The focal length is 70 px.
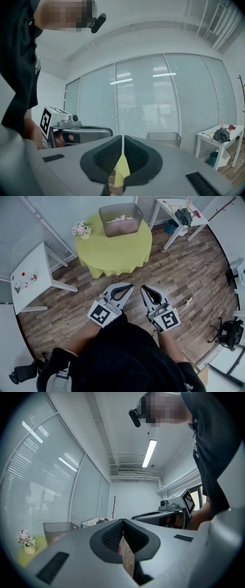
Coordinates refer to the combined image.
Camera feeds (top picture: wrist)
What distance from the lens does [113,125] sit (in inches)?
46.32

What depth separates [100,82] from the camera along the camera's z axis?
57.96 inches

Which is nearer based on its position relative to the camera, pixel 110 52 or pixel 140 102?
pixel 140 102

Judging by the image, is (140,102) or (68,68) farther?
(68,68)

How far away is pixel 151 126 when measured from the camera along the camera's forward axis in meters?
0.98

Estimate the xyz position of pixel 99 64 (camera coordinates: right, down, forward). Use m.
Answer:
(-0.610, -0.903, 1.604)

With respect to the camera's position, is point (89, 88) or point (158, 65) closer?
point (158, 65)

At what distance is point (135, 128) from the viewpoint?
1053 mm

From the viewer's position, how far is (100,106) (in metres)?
1.35

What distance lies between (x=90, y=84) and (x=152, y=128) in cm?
167.2

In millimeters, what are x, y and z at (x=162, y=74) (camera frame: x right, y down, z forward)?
(743, -446, 1090)

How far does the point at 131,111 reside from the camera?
3.730ft

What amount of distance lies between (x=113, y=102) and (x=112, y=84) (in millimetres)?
395

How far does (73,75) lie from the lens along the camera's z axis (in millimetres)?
1937

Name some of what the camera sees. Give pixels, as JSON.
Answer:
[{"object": "basket", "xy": [164, 139]}]

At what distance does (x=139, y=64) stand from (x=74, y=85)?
1.95m

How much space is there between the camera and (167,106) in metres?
0.96

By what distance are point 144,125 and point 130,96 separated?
564 millimetres
